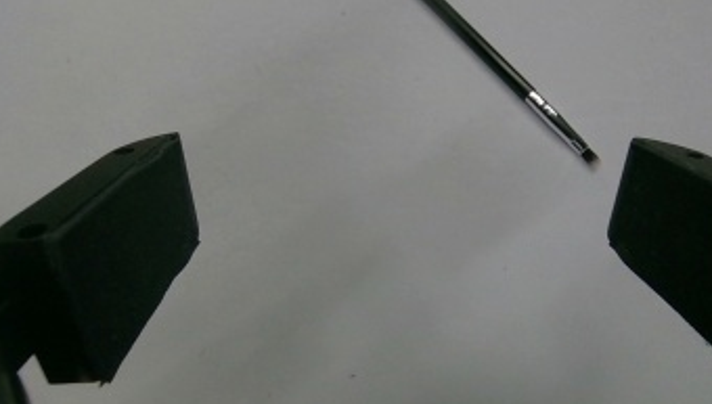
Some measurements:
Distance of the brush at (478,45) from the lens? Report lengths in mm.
187
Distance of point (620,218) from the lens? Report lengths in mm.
90
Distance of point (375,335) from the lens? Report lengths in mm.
153
